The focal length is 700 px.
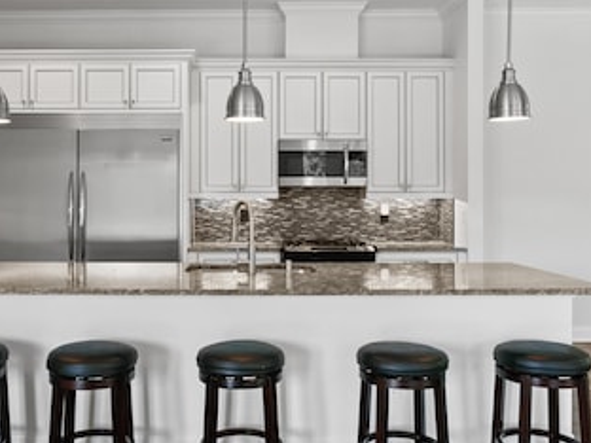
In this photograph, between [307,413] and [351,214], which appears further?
[351,214]

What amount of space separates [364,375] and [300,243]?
285 cm

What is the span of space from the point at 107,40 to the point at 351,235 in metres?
2.75

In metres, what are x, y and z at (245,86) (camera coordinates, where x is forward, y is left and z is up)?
(3.66, 0.27, 0.72)

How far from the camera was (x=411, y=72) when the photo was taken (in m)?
5.87

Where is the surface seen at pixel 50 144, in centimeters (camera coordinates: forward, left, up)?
(533, 192, 60)

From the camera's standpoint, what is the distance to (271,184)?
5885mm

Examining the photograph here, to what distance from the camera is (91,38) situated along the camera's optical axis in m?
6.01

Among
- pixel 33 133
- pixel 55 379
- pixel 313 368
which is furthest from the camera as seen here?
pixel 33 133

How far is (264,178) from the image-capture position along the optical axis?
5.87 meters

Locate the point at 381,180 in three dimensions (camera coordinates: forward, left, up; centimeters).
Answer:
(593, -71, 35)

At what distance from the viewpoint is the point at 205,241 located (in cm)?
615

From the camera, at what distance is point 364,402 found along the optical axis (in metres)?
3.23

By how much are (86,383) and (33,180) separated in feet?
9.55

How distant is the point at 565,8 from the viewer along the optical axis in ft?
20.0

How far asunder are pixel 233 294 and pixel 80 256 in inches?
102

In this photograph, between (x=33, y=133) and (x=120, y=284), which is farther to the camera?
(x=33, y=133)

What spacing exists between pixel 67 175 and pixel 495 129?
11.8 ft

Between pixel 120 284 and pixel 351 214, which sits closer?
pixel 120 284

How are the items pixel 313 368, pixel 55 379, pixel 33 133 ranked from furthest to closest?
pixel 33 133, pixel 313 368, pixel 55 379

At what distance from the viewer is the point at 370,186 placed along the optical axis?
5.93m

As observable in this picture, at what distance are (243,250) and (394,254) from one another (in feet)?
4.01

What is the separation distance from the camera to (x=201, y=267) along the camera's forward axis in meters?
3.89
